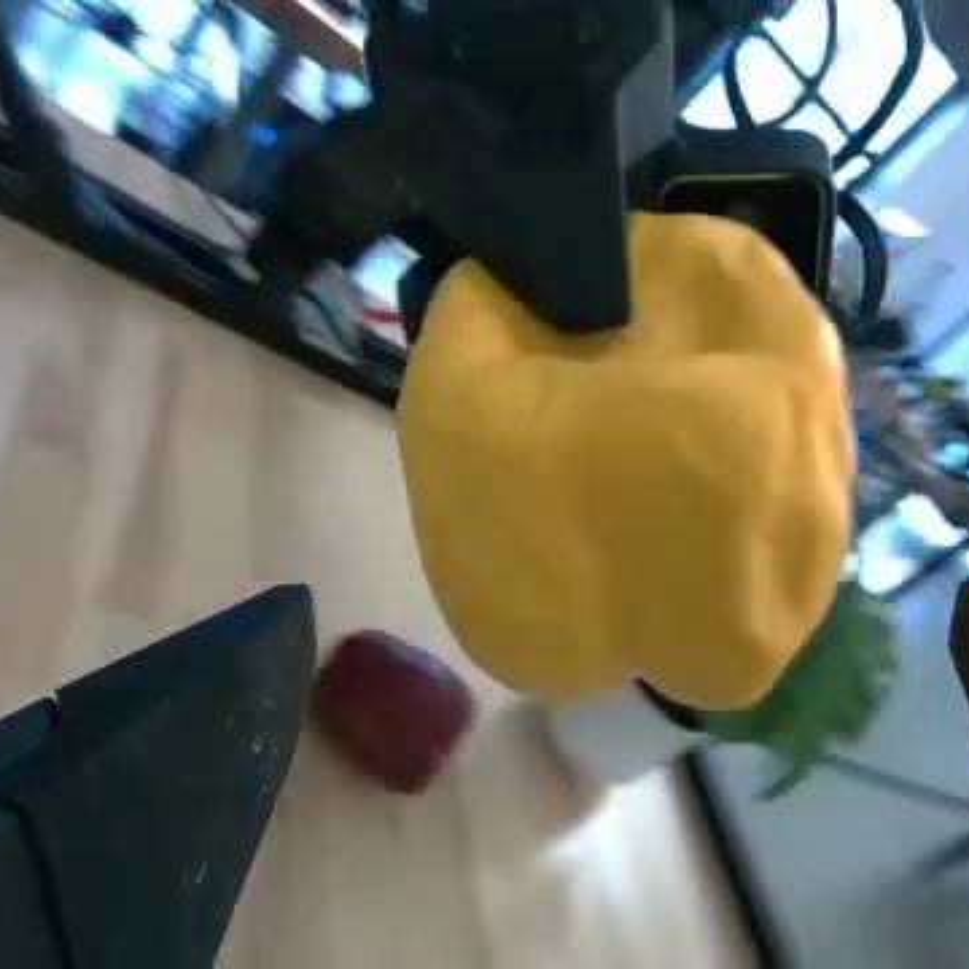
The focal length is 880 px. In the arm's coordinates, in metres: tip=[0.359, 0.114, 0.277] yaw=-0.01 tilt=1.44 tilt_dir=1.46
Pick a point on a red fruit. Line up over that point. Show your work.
Red fruit: pixel (391, 701)
Going straight down, the gripper lands: below the picture
Error right in the picture: about 0.069 m
Error up in the picture: about 0.230 m
Picture right, in the arm's axes = (cos(yaw), sin(yaw)) = (cos(-0.01), sin(-0.01)) = (1.000, -0.010)
Picture up, in the arm's axes = (-sin(yaw), cos(yaw)) = (0.010, 1.000)
Move = error right * picture right + error up * picture up = 0.069 * (1.000, -0.010) + 0.230 * (0.010, 1.000) = (0.071, 0.229) m
Goal = tip + move = (0.359, 0.114) + (0.071, 0.229) = (0.430, 0.343) m
Length of the move = sqrt(0.071^2 + 0.229^2) = 0.240 m
Already lined up (within 0.02 m)? 0.240 >= 0.02, so no
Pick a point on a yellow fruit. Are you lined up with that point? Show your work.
Yellow fruit: pixel (628, 456)
Going straight down, the gripper lands: below the picture
Error right in the picture: about -0.009 m
Error up in the picture: about 0.025 m
Picture right, in the arm's axes = (cos(yaw), sin(yaw)) = (cos(-0.01), sin(-0.01)) = (1.000, -0.010)
Picture up, in the arm's axes = (-sin(yaw), cos(yaw)) = (0.010, 1.000)
Move = error right * picture right + error up * picture up = -0.009 * (1.000, -0.010) + 0.025 * (0.010, 1.000) = (-0.009, 0.025) m
Goal = tip + move = (0.359, 0.114) + (-0.009, 0.025) = (0.350, 0.139) m
Length of the move = sqrt((-0.009)^2 + 0.025^2) = 0.027 m
Lined up (within 0.02 m)? 0.027 >= 0.02, so no
